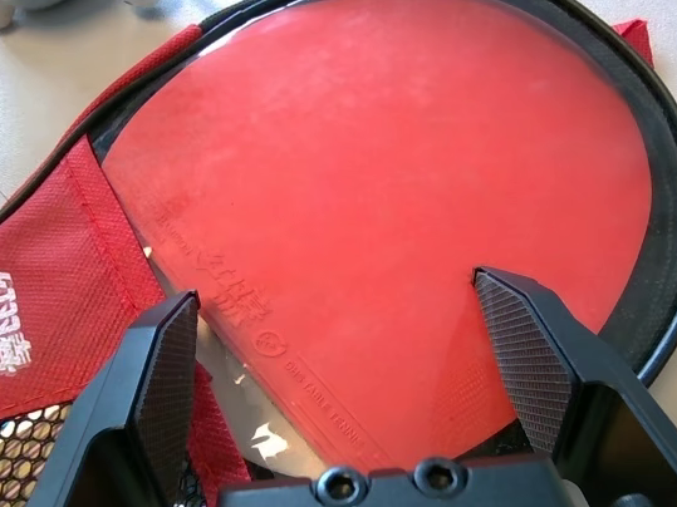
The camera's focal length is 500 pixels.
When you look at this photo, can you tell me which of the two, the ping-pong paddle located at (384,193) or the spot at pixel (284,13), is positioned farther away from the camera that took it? the spot at pixel (284,13)
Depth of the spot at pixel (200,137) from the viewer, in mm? 145 mm
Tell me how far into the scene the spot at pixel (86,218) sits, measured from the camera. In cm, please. 14.2 cm
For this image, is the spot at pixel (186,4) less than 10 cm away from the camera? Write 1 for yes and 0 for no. 0
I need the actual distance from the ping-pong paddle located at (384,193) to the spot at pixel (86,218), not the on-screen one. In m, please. 0.086 m
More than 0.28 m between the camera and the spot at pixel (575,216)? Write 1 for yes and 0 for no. 0
